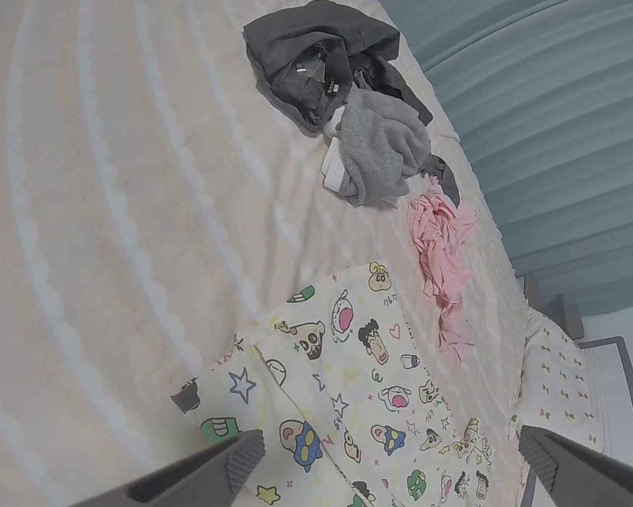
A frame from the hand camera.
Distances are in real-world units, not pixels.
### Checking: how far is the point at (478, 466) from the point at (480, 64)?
~64.8 inches

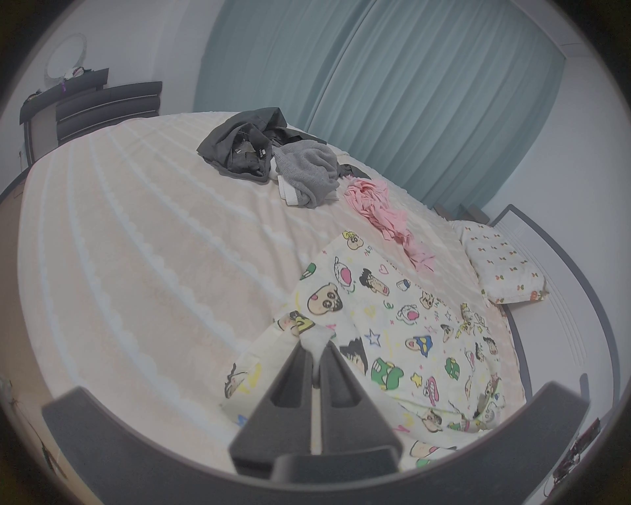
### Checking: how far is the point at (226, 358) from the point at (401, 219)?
~18.9 inches

